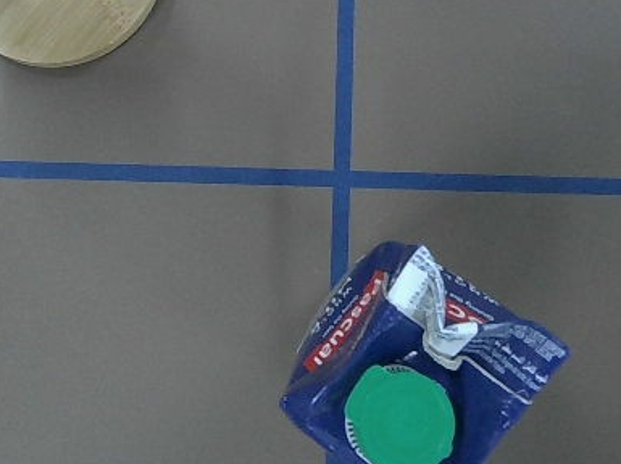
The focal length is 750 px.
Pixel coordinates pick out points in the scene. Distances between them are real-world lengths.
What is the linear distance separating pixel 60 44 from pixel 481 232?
0.264 metres

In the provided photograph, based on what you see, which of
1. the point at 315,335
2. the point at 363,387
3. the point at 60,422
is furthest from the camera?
the point at 60,422

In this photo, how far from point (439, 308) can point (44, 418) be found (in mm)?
283

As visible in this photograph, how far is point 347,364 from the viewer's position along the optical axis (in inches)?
9.13

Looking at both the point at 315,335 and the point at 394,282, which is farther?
the point at 315,335

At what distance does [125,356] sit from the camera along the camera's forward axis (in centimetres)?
42.6

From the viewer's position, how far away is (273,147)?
43.3 centimetres

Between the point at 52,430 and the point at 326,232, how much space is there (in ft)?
0.609

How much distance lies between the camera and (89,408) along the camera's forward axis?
1.392 ft

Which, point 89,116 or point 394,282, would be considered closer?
point 394,282

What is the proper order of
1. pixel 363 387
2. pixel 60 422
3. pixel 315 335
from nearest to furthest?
pixel 363 387, pixel 315 335, pixel 60 422

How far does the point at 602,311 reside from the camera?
1.384 feet

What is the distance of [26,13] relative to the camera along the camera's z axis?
428 mm

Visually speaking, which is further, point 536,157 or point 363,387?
point 536,157

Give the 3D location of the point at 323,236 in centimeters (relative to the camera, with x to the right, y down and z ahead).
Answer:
(0.7, 0.2, 42.9)

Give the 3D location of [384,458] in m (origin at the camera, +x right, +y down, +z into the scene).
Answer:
(0.022, 0.067, 0.229)

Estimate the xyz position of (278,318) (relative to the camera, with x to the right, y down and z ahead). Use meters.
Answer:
(-0.018, 0.048, 0.426)

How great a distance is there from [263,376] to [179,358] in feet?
0.156

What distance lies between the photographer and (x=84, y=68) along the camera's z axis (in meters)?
0.438

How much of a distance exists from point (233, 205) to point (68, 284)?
0.335ft

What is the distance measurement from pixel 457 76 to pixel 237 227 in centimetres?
15.6

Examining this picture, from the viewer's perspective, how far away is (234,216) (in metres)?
0.430

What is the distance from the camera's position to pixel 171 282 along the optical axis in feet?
1.406
